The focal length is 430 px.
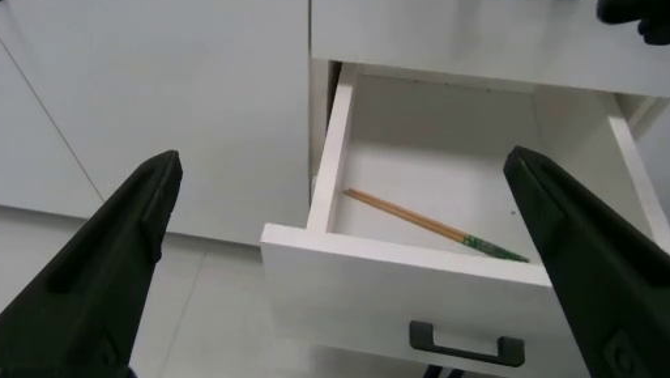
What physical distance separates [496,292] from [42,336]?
32.0cm

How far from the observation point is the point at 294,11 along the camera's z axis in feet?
1.380

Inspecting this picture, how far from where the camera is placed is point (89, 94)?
1.787ft

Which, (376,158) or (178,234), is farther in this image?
(178,234)

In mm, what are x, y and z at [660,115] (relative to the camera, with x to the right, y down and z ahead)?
(351, -79, 468)

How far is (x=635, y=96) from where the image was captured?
474 mm

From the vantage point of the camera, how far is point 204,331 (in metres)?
0.774

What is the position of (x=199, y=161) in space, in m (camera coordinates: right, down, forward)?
(-0.200, -0.041, 0.616)

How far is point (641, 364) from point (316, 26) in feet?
1.351

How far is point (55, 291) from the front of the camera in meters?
0.078

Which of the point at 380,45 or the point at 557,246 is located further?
the point at 380,45

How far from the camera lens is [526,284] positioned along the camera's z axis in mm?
317

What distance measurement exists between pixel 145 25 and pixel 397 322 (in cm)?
40.8

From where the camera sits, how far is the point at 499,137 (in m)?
0.637

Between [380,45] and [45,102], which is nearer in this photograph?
[380,45]

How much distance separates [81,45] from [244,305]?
0.523 meters

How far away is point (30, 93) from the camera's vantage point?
558 mm
